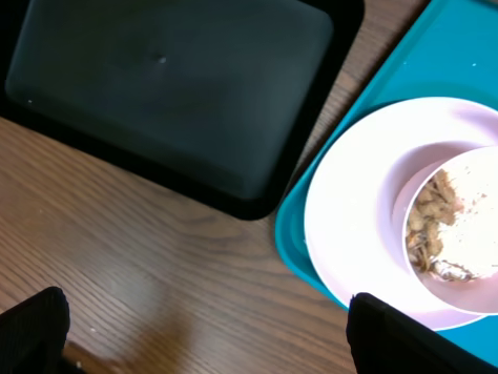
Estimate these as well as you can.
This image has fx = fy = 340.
When the teal tray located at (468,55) and the pale plate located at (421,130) are compared by distance to the fingertips, the closer is the pale plate.
